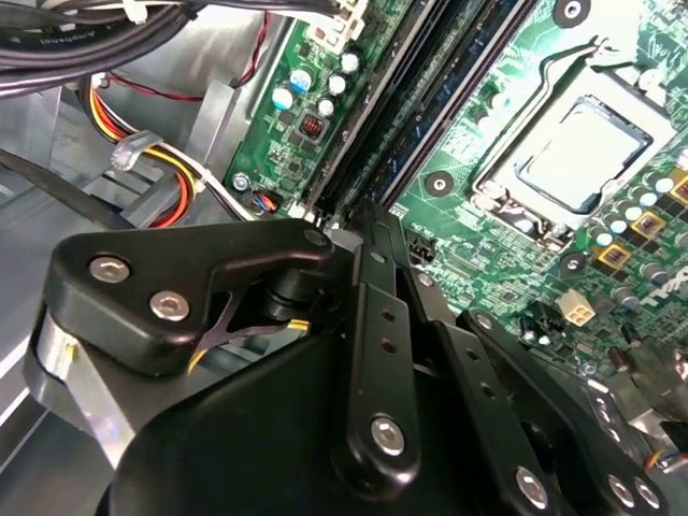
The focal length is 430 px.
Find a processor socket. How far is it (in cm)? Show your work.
Pixel: (588, 129)
Endpoints: (518, 114), (628, 181)
Span in the image = √((628 − 518)² + (181 − 114)²) = 129 px
Actual span ≈ 5.2 cm
Depth = focal length × actual span ÷ span in the image = 430 × 5.2 ÷ 129 = 17.3 cm
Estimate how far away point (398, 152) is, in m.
0.167
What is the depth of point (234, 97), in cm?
17.4
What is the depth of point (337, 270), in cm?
11.9
